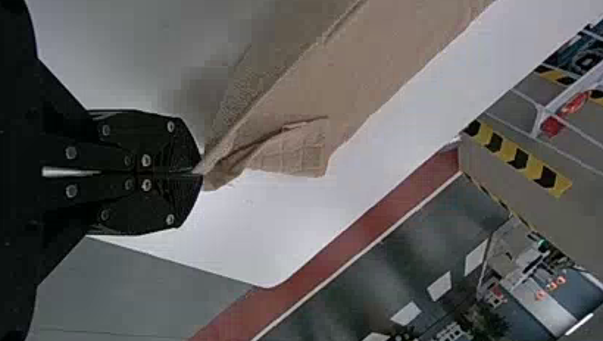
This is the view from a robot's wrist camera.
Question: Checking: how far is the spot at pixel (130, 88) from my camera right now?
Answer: Estimated at 10.8 in.

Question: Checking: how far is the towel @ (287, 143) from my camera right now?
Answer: Estimated at 15.4 in.

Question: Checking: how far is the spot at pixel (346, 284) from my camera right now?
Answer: Estimated at 134.8 in.

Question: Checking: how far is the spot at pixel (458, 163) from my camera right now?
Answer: Estimated at 112.3 in.

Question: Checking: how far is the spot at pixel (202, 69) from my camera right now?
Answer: Estimated at 11.6 in.

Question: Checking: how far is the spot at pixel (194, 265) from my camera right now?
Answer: Estimated at 18.6 in.

